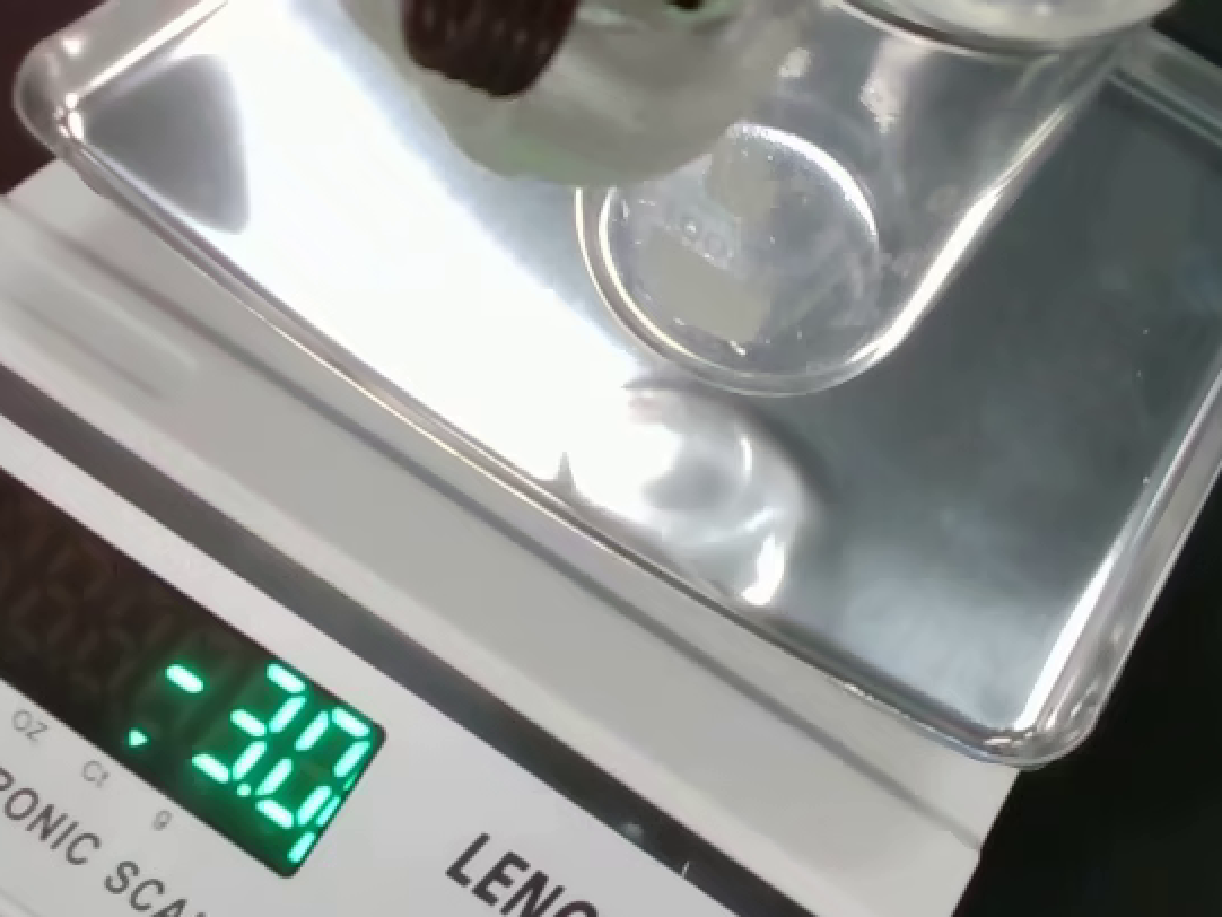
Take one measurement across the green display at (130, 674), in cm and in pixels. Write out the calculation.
True size ≈ 2.5 cm
Endpoints: (88, 737), (184, 597)
Size in the image = √((184 - 88)² + (737 - 597)²) = 170 px
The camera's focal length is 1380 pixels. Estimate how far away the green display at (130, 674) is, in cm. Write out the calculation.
Distance = focal length · true size / size in the image = 1380 · 2.5 / 170 = 20.3 cm
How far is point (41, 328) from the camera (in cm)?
21.4
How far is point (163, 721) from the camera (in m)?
0.204
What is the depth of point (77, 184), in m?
0.226
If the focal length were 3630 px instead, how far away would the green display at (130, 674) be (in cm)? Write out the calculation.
Distance = focal length · true size / size in the image = 3630 · 2.5 / 170 = 53.4 cm
